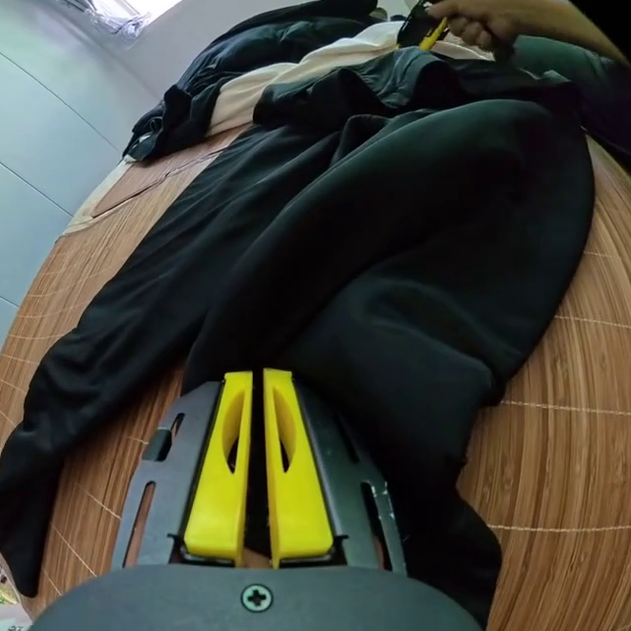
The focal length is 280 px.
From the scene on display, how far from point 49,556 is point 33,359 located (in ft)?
1.490

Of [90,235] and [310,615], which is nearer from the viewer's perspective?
[310,615]

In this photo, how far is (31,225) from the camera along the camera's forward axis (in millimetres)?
998

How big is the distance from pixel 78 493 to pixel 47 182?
1.839m

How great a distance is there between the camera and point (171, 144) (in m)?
0.662

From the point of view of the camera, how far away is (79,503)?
19.3 centimetres

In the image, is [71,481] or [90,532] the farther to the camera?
[71,481]

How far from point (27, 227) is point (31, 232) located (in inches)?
1.72

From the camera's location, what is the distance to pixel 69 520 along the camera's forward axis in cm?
18.2

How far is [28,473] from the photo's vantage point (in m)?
0.176

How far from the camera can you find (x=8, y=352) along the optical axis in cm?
48.4

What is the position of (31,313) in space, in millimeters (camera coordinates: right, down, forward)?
(-791, -61, 533)

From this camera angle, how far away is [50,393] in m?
0.235

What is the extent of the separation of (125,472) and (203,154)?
62.3cm

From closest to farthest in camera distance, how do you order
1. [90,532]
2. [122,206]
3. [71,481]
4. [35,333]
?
[90,532] < [71,481] < [35,333] < [122,206]

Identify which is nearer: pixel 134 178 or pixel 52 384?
pixel 52 384

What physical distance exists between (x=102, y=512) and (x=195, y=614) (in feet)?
0.942

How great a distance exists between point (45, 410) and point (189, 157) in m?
0.609

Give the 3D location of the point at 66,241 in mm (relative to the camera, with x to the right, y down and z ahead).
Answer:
(-771, -294, 666)

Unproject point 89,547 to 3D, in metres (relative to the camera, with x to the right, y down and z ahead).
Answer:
(-0.237, 0.239, 0.158)

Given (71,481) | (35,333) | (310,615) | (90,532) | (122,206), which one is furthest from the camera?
(122,206)

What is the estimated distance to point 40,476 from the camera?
19.9 cm

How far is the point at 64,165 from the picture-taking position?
1154mm
